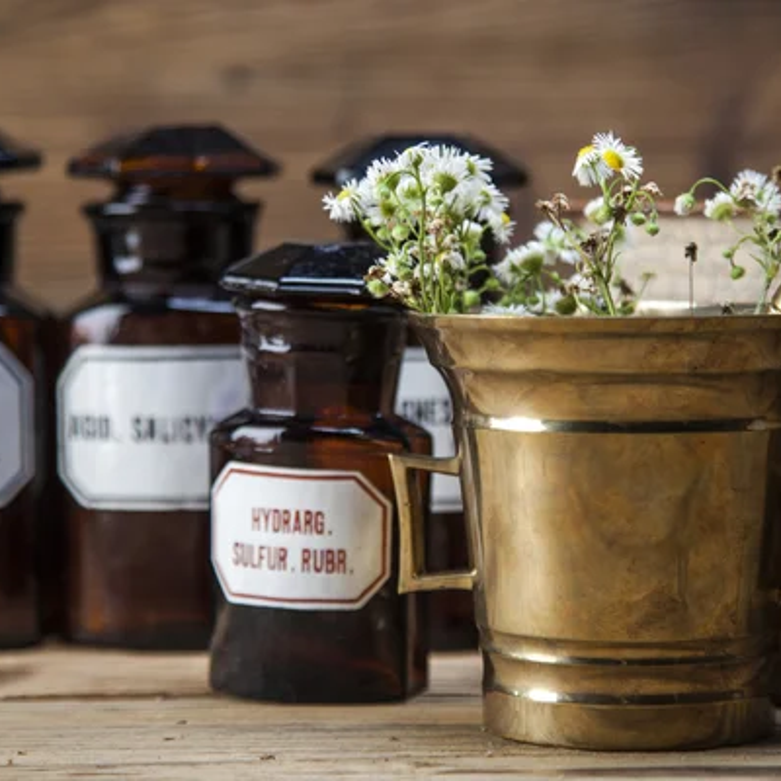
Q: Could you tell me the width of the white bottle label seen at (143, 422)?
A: 64 millimetres
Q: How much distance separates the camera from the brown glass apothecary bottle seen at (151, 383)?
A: 866 millimetres
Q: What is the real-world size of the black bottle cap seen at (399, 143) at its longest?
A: 67 millimetres
